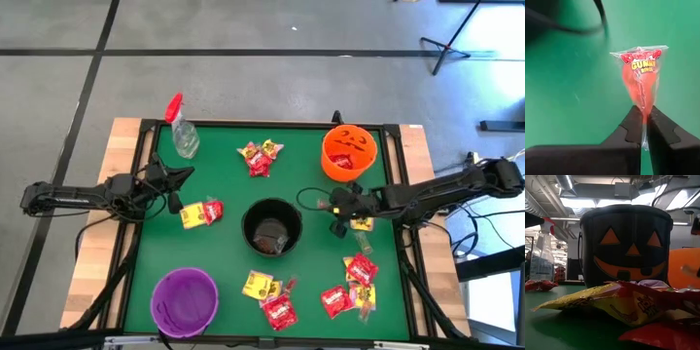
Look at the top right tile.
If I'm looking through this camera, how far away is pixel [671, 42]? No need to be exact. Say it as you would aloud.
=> one hundred sixty-seven millimetres
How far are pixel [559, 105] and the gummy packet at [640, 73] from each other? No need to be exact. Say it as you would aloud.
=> one hundred three millimetres
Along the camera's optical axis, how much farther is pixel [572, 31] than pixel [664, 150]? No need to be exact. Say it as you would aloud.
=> one hundred twenty-three millimetres
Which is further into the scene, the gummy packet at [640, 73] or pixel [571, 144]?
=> pixel [571, 144]
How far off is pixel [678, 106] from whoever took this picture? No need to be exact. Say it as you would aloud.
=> one hundred forty-eight millimetres
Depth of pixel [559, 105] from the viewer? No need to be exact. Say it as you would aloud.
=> one hundred sixty-seven millimetres
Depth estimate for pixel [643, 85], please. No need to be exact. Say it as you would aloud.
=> ninety-six millimetres
